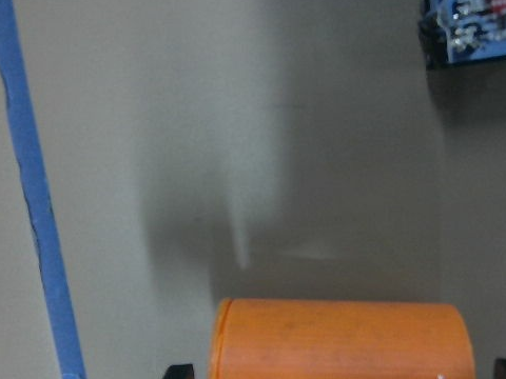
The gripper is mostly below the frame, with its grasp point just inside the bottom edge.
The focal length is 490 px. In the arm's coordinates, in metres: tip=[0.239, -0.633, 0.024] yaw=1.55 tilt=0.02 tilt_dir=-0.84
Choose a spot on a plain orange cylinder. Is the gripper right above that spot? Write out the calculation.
Plain orange cylinder: pixel (341, 364)
Spot straight below the gripper: (340, 372)
Offset right in the picture ~ 0.000 m
Offset up in the picture ~ 0.009 m
Picture right, in the arm's axes = (cos(yaw), sin(yaw)) = (cos(1.55), sin(1.55)) = (0.021, 1.000)
Picture up, in the arm's axes = (-sin(yaw), cos(yaw)) = (-1.000, 0.021)
Move = offset right * picture right + offset up * picture up = 0.000 * (0.021, 1.000) + 0.009 * (-1.000, 0.021) = (-0.009, 0.000) m
Goal = tip + move = (0.239, -0.633) + (-0.009, 0.000) = (0.230, -0.633) m
Distance to move = sqrt((-0.009)**2 + 0.000**2) = 0.009 m
Lined up (within 0.02 m)? 0.009 < 0.02, so yes
